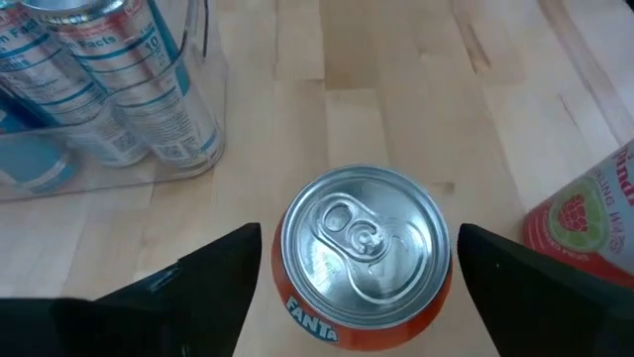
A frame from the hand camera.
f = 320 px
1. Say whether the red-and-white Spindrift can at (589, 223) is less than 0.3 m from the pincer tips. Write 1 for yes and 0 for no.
1
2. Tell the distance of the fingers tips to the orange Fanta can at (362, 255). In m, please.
Roughly 0.010 m.
